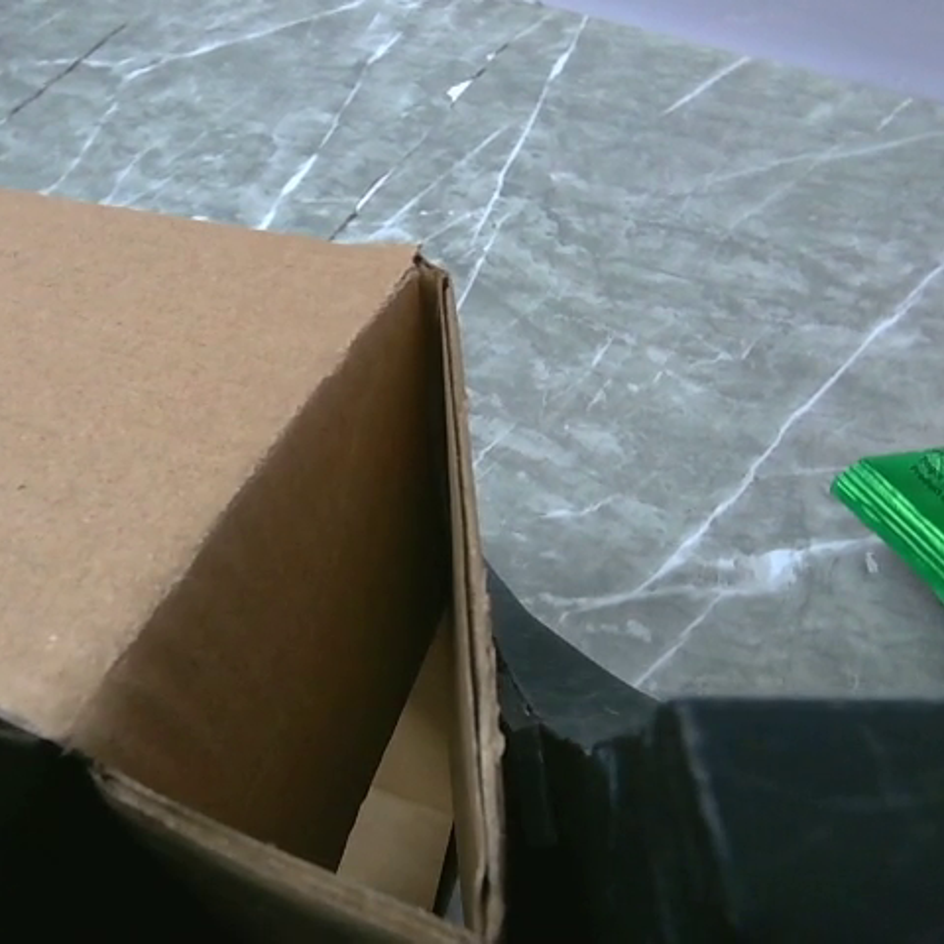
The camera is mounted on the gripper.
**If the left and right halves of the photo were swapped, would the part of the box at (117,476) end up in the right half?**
yes

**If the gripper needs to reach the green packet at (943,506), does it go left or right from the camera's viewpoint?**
right

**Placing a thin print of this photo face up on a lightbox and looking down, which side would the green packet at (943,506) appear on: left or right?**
right

